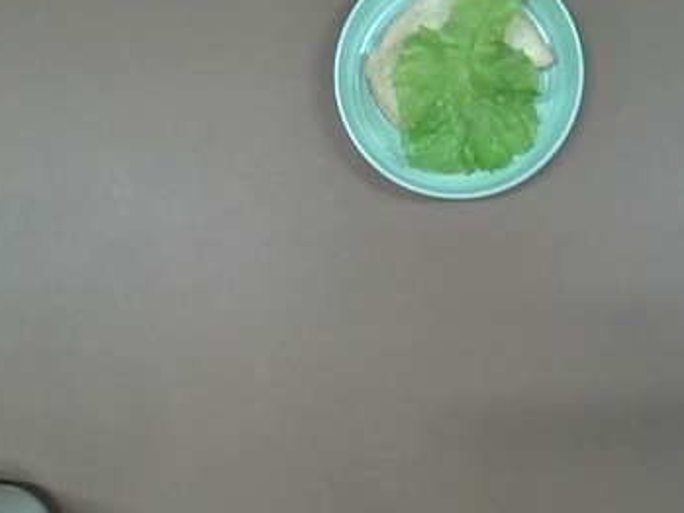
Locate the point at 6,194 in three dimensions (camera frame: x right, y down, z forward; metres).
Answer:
(-0.292, -0.053, 0.663)

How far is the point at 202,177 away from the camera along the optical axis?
654 millimetres

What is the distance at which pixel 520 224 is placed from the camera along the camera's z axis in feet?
2.10

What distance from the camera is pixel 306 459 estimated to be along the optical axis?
64.7 centimetres

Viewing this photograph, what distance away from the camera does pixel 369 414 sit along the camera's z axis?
644mm

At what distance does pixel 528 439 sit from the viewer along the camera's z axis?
2.090 feet

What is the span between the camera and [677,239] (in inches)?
24.89

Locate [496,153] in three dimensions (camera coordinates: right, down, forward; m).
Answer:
(0.125, -0.083, 0.622)

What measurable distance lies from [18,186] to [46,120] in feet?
0.20

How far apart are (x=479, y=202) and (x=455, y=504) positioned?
258 millimetres

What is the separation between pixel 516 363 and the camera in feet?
2.09

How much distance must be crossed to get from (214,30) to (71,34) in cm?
12.4

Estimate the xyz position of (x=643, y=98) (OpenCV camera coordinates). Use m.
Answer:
(0.249, -0.130, 0.634)

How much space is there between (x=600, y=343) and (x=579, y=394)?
0.05 m

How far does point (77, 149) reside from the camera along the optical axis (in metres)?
0.66

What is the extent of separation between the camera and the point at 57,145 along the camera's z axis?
66.1 cm

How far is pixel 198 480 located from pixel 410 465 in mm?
185

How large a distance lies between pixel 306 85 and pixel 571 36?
21.7 centimetres
